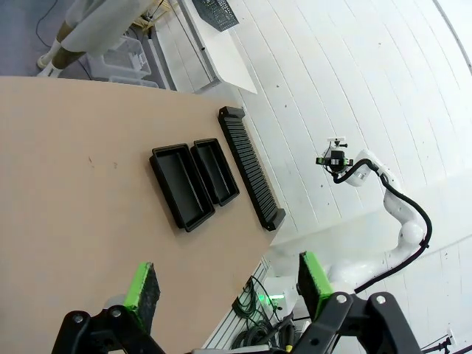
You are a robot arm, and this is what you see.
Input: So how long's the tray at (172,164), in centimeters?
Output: My estimate is 19.0 cm.
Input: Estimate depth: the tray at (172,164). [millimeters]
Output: Somewhere near 620 mm.
